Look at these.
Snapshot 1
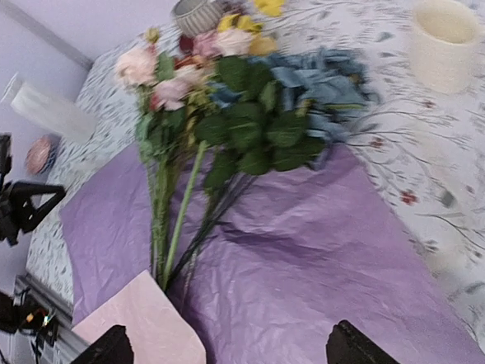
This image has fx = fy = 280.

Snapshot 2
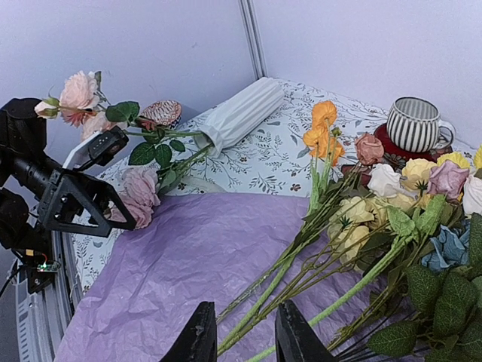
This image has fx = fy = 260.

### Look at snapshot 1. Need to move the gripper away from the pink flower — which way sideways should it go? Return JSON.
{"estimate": "right"}

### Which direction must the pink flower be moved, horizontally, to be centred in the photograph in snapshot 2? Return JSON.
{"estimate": "left"}

